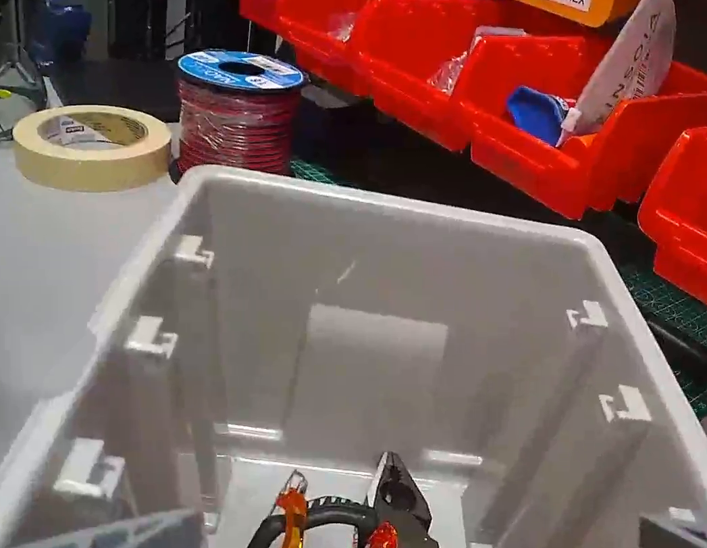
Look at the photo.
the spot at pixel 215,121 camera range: 47.7 cm
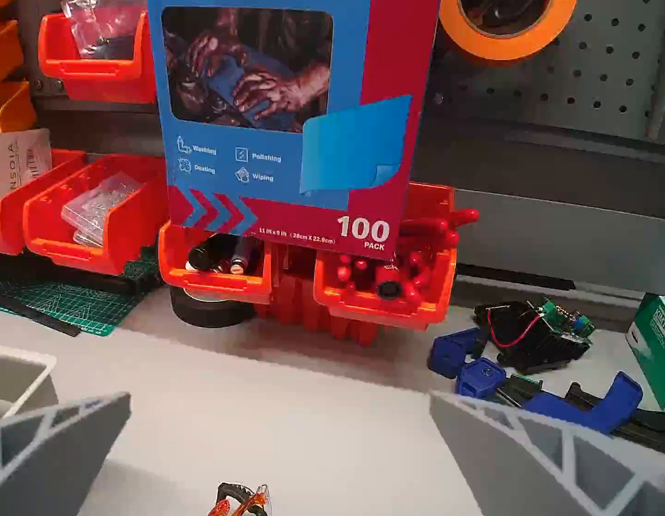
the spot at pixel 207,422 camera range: 37.6 cm
